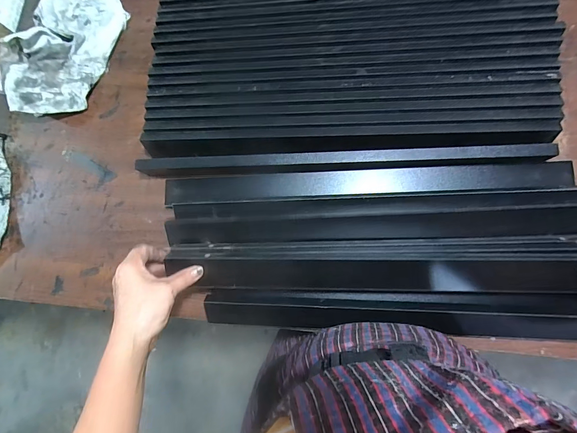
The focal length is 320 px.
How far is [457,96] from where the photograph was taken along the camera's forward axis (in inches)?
16.38

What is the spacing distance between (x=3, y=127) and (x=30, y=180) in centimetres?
10.1

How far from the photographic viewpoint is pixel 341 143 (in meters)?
0.443

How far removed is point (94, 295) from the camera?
49.0 centimetres

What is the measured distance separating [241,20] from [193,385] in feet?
4.803

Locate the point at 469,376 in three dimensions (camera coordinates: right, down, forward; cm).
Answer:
(9.9, 8.8, 17.3)

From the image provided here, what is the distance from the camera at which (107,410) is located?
297 mm

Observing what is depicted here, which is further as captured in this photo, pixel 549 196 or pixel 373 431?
pixel 549 196

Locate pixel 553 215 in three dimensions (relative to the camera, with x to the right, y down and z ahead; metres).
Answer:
(0.347, -0.002, 0.413)

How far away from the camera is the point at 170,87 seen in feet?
1.513

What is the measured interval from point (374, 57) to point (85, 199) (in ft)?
1.601

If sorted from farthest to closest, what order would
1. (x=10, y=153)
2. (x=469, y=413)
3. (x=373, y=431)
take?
(x=10, y=153) > (x=373, y=431) > (x=469, y=413)

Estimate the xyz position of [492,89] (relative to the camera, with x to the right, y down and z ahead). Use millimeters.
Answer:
(265, -165, 411)

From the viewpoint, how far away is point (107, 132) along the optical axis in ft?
1.680

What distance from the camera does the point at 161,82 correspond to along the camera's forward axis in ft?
1.517

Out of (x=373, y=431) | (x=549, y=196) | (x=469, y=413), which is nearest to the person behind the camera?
(x=469, y=413)

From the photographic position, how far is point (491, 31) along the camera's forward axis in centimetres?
42.2

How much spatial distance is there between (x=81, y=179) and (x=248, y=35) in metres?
0.347

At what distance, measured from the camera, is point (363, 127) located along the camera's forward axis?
435 mm

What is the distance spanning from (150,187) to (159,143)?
0.073 meters

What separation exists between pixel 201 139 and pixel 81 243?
0.259 m

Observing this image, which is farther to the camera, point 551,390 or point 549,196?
point 551,390
